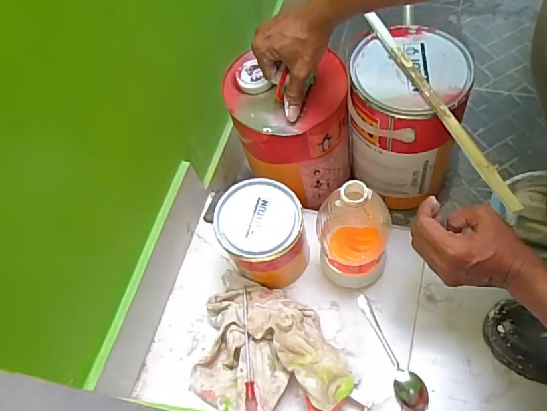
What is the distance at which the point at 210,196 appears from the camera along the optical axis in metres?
0.755

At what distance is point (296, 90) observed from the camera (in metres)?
0.587

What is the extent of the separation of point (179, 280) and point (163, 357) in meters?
0.113

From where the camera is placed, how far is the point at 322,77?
0.635 meters

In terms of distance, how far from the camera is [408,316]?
598mm

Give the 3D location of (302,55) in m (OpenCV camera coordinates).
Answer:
(0.038, -0.174, 0.542)

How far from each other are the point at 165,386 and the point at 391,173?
0.451 metres

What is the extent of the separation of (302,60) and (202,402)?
0.449 m

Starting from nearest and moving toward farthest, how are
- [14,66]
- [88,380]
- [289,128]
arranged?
[88,380] → [289,128] → [14,66]

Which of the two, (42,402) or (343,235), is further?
(343,235)

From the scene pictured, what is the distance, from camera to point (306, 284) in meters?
0.651

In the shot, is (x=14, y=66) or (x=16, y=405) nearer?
(x=16, y=405)

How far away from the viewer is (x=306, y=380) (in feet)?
1.662

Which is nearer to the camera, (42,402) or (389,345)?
(42,402)

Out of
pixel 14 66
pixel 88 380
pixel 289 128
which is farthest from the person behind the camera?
pixel 14 66

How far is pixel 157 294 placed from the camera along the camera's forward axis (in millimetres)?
670

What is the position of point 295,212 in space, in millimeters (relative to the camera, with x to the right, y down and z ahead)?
(31, 10, 566)

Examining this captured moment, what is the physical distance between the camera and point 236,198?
576 mm

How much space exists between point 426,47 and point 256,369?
501 mm

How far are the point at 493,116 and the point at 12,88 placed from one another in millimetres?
977

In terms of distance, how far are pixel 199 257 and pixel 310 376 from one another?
0.279 meters

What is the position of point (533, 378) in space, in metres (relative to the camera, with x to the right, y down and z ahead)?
(0.339, 0.226, 0.521)

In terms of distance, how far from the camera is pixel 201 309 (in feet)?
2.168
